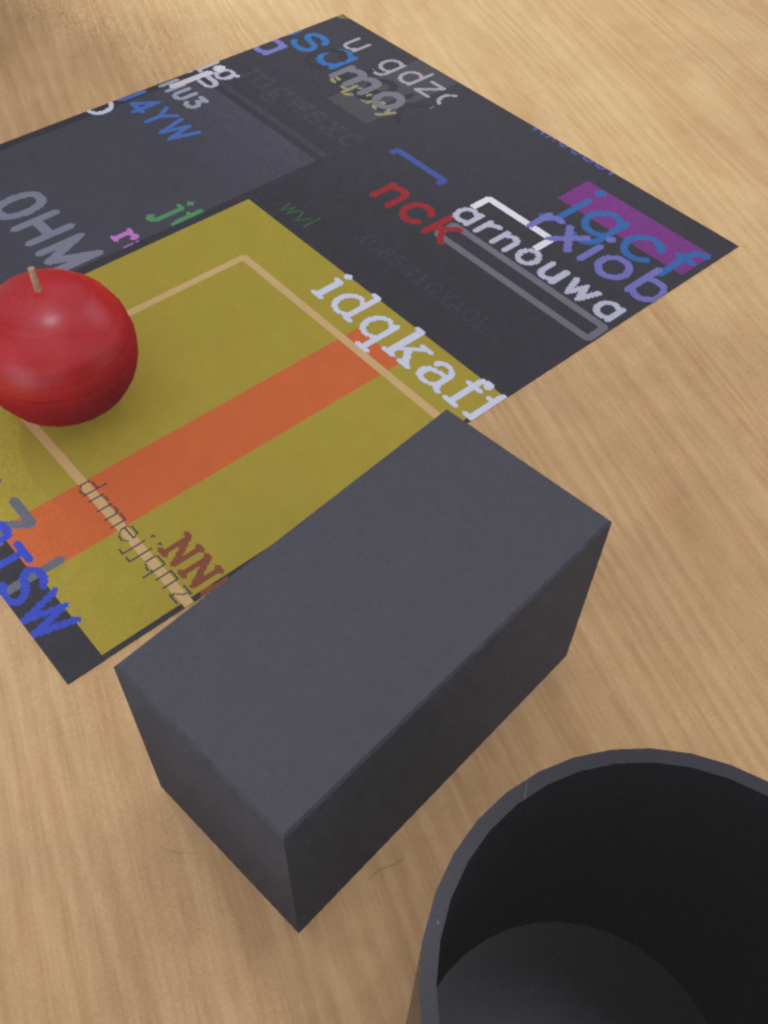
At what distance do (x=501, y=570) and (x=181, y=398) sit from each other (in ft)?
0.646

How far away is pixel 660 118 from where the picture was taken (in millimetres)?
556

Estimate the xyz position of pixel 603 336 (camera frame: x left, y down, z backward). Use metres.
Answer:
(-0.099, -0.079, -0.441)

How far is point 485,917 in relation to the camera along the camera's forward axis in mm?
253

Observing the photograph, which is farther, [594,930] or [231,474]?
[231,474]

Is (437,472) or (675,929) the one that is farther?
(437,472)

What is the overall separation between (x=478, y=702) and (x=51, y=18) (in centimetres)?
54.5

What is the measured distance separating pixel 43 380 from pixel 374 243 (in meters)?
0.189

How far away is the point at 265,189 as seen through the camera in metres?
0.504

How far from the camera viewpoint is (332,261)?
469 mm

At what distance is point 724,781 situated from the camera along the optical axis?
0.634 feet

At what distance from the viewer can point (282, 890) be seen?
0.258m

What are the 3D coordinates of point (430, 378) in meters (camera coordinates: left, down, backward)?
(-0.020, -0.058, -0.421)

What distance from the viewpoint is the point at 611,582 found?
35.9cm

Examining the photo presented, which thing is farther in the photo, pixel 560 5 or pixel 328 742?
pixel 560 5

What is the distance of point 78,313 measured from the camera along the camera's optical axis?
0.362m

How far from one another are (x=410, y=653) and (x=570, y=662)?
107 millimetres

